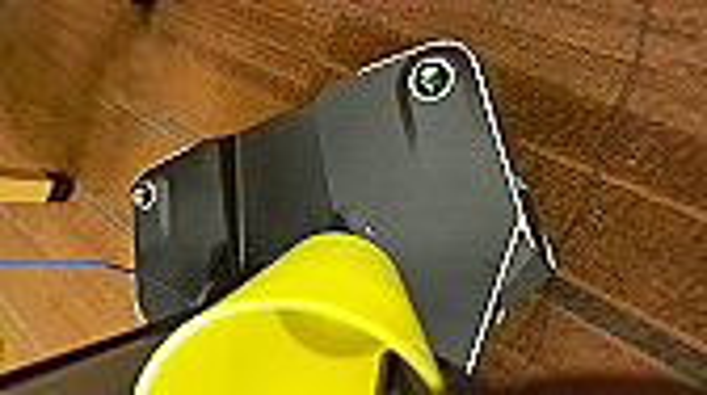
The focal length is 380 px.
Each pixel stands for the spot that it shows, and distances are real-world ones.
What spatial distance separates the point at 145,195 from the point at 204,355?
659 millimetres

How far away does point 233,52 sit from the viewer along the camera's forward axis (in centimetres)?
95.7

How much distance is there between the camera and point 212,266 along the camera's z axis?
1.978ft

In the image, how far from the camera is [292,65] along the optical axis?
0.883 meters

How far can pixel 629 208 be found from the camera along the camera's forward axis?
0.614 m

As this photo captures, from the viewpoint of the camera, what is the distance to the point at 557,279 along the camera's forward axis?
65.4cm

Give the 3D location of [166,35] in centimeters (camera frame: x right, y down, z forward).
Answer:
(-52.0, -45.3, 105.6)

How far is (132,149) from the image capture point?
110.9 cm

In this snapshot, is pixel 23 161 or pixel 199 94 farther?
pixel 23 161

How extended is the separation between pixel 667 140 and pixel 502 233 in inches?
15.71

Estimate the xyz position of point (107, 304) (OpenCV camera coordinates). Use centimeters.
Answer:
(-74.5, 32.6, 115.1)

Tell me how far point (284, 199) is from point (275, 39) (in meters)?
0.505

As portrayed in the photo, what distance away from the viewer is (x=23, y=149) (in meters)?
1.340

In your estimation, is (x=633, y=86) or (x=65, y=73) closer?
(x=633, y=86)

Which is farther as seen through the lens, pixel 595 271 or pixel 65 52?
pixel 65 52

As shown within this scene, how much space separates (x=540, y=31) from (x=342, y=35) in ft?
1.288

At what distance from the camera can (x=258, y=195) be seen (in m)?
0.604

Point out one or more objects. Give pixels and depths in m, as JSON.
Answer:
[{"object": "plain yellow bowl", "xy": [300, 325], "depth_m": 0.151}]
